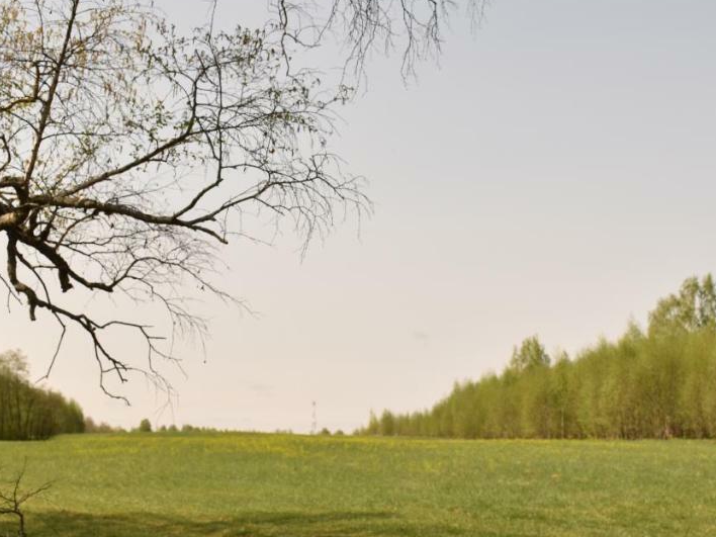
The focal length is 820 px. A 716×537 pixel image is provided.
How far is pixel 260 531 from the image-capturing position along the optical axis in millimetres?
16200

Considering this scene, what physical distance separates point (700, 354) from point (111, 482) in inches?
2226

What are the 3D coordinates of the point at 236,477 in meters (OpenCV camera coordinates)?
(-4.43, 7.61, 29.41)

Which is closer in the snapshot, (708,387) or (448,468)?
(448,468)

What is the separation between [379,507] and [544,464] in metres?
14.8

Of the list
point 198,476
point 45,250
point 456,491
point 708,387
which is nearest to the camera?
point 45,250

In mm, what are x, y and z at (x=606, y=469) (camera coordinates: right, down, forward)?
(9088, 7387, 29826)

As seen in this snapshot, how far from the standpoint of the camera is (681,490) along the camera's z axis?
75.0ft

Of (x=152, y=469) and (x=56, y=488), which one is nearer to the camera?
(x=56, y=488)

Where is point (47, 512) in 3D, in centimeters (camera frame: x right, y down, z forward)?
(-735, 576, 1907)

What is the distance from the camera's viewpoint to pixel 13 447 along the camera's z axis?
49.7 metres

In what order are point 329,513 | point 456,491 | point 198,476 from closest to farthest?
point 329,513 < point 456,491 < point 198,476

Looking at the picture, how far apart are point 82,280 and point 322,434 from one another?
206 feet

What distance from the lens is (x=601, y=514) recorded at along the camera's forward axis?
61.9 feet

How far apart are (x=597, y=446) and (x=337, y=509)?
114 feet

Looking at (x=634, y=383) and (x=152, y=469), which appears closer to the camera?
(x=152, y=469)

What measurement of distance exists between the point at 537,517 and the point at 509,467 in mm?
13842

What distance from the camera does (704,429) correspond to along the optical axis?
2803 inches

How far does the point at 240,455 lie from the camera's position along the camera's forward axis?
39.1m

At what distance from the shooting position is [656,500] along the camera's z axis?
21023 mm

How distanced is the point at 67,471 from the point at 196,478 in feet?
23.9

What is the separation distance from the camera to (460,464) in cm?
3454

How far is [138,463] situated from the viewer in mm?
36121
